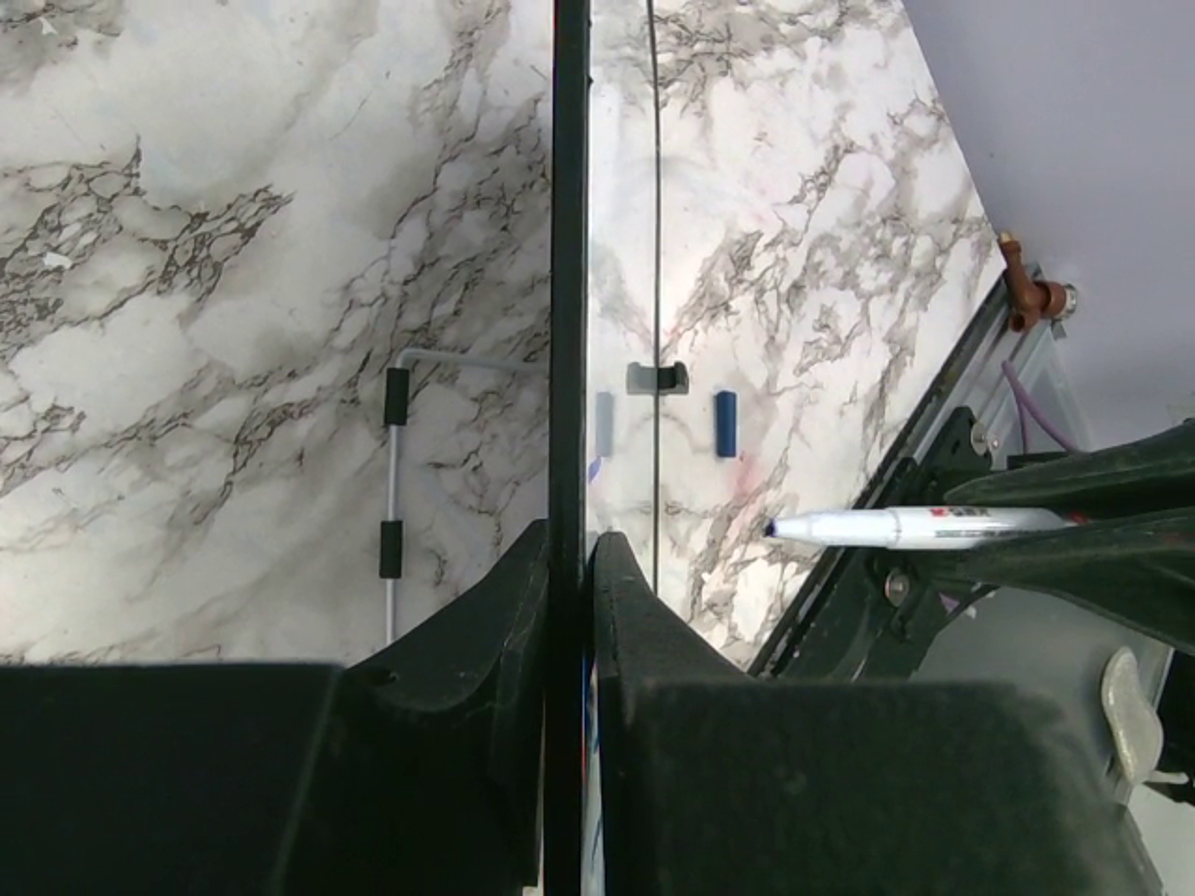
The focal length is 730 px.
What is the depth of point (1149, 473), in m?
0.164
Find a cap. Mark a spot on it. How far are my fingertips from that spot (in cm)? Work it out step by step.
Where the fingertips would meet: pixel (571, 549), depth ≈ 14.9 cm
Cap: pixel (725, 422), depth ≈ 46.5 cm
Ahead = object depth - fingertip depth = 46.5 - 14.9 = 31.6 cm
Right of the fingertips ≈ 8.4 cm
Down from the fingertips ≈ -4.0 cm
Distance = sqrt(ahead^2 + right^2 + down^2) = sqrt(31.6^2 + 8.4^2 + (-4.0)^2) = 32.9 cm
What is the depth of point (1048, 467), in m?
0.173
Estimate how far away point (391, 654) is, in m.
0.083
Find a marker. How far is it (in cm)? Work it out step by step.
Pixel: (915, 527)
Opposite edges: (768, 528), (1065, 528)
Span in the image = 1065 - 768 = 297 px
True span ≈ 6.9 cm
Distance = focal length * true span / span in the image = 730 * 6.9 / 297 = 17.0 cm
